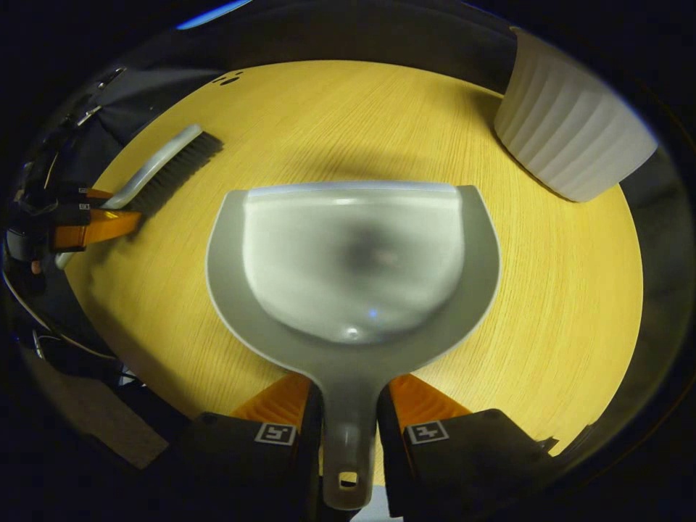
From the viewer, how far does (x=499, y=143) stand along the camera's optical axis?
22.4cm

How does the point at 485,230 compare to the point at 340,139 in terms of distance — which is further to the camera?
the point at 340,139

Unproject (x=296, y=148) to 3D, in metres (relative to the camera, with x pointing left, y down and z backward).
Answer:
(0.056, -0.139, -0.221)

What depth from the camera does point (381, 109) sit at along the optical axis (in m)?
0.243

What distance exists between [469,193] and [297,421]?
201mm

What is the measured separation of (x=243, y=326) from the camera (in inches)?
5.21

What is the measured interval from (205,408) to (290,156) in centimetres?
29.7

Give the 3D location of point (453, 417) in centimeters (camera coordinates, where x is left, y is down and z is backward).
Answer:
(-4.6, 7.6, -7.0)

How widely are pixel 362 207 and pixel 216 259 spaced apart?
0.116m

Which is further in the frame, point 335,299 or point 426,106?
point 426,106

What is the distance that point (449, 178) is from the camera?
20.3 cm

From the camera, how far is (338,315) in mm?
157

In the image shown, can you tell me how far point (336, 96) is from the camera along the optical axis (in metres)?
0.257

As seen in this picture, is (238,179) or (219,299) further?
(238,179)

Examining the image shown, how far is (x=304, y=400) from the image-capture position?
92mm

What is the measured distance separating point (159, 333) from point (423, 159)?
1.110 feet

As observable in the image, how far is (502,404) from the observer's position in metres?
0.134

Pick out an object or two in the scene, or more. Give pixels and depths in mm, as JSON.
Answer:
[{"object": "grey-white dustpan", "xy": [353, 262], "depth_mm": 166}]
